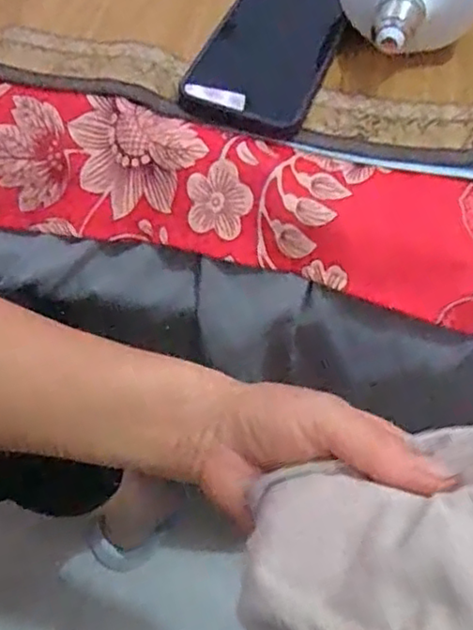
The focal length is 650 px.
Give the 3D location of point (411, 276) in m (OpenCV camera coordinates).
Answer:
(0.096, -0.021, 0.370)

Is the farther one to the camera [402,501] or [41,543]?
[41,543]

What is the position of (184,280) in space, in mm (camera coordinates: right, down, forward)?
(-33, -21, 391)

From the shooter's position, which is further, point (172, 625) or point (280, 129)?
point (172, 625)

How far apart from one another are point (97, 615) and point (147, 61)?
58.4cm

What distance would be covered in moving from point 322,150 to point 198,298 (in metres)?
0.113

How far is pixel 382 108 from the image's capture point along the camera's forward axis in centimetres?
41.2

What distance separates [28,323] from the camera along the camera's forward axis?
31.8 cm

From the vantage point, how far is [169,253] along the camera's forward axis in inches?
15.21

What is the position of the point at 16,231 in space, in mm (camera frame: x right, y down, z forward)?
(-140, -53, 399)

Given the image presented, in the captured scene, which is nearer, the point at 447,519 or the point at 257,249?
the point at 447,519

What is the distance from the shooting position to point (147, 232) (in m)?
0.385

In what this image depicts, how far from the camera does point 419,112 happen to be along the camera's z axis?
0.413m

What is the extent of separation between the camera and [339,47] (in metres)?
0.431

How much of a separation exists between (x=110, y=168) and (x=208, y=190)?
0.062 meters

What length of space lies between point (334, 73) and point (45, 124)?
186 mm

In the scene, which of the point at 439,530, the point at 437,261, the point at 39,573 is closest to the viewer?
the point at 439,530

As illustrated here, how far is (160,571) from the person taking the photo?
0.733 meters

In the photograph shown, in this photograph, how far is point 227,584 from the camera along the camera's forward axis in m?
0.734

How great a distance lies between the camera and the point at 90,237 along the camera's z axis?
38.8cm

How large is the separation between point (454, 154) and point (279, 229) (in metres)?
0.113

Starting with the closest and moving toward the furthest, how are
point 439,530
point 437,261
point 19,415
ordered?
point 439,530 → point 19,415 → point 437,261

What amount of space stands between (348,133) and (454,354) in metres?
0.145
